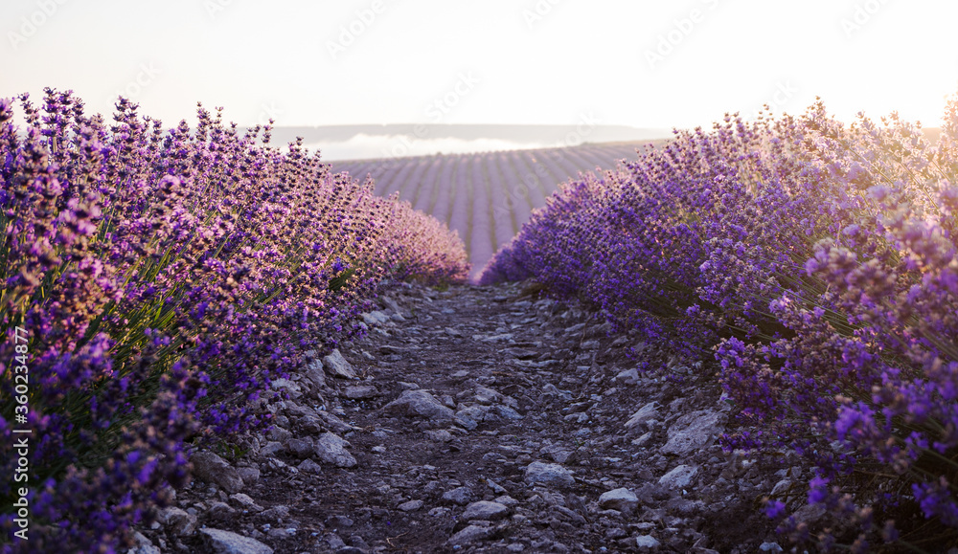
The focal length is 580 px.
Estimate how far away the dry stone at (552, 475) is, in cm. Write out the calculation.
Edges: (524, 476), (574, 479)
Physical size: about 25.3 cm
Apparent size = sqrt((574 - 524)^2 + (479 - 476)^2) = 50 px
Depth = focal length * physical size / apparent size = 580 * 25.3 / 50 = 293.5 cm
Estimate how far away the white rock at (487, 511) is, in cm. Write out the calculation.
Edges: (463, 511), (508, 512)
Physical size: about 19.5 cm
Apparent size = sqrt((508 - 463)^2 + (512 - 511)^2) = 45 px
Depth = focal length * physical size / apparent size = 580 * 19.5 / 45 = 251.3 cm
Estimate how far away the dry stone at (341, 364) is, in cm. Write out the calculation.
Edges: (332, 350), (355, 377)
Physical size: about 28.2 cm
Apparent size = sqrt((355 - 332)^2 + (377 - 350)^2) = 35 px
Depth = focal length * physical size / apparent size = 580 * 28.2 / 35 = 467.3 cm
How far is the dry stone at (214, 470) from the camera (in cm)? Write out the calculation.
Edges: (191, 456), (242, 488)
Physical size: about 26.7 cm
Apparent size = sqrt((242 - 191)^2 + (488 - 456)^2) = 60 px
Depth = focal length * physical size / apparent size = 580 * 26.7 / 60 = 258.1 cm
